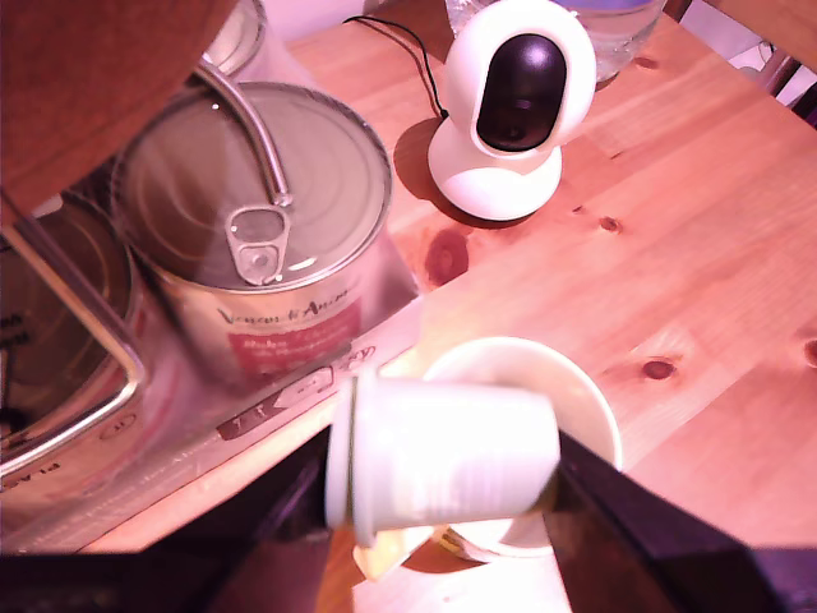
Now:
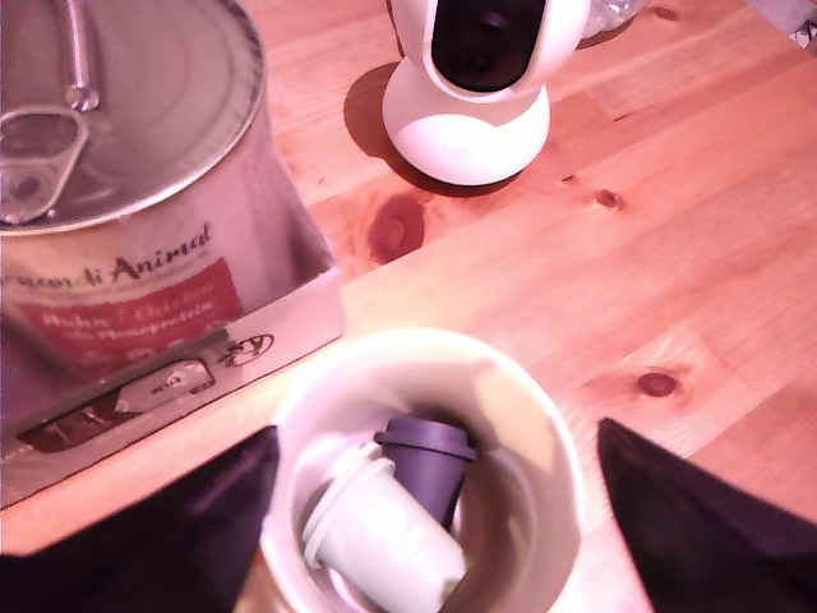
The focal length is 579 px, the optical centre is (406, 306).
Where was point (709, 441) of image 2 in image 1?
[700, 410]
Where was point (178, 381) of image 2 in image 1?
[314, 383]
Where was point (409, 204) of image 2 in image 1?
[454, 237]
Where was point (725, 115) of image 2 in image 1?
[700, 149]
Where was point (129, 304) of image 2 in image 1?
[305, 331]
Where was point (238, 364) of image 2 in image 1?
[350, 369]
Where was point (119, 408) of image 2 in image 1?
[276, 404]
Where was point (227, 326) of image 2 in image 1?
[352, 341]
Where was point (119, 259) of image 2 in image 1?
[311, 303]
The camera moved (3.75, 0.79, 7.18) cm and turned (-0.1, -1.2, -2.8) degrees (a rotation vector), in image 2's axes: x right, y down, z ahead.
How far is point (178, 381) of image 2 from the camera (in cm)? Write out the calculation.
Match in image 1: (314, 383)
Lens distortion: small
Corrected for the turn = (314, 383) rotated by (0.1, 1.2, 2.8) degrees = (323, 377)
Parallax in x = 323 - 178 = 145 px
Pixels from centre = 323 - 406 = -83 px
Depth = (focal length * move right - pixels from centre * move ahead) / parallax = (579 * 3.75 - (-83) * 7.18) / 145 = (2171.25 - (-595.94)) / 145 = 2767.19 / 145 = 19.1 cm
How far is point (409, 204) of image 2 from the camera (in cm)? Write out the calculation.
Match in image 1: (454, 237)
Lens distortion: small
Corrected for the turn = (454, 237) rotated by (0.1, 1.2, 2.8) degrees = (470, 239)
Parallax in x = 470 - 409 = 61 px
Pixels from centre = 470 - 406 = 64 px
Depth = (focal length * move right - pixels from centre * move ahead) / parallax = (579 * 3.75 - 64 * 7.18) / 61 = (2171.25 - 459.52) / 61 = 1711.73 / 61 = 28.1 cm
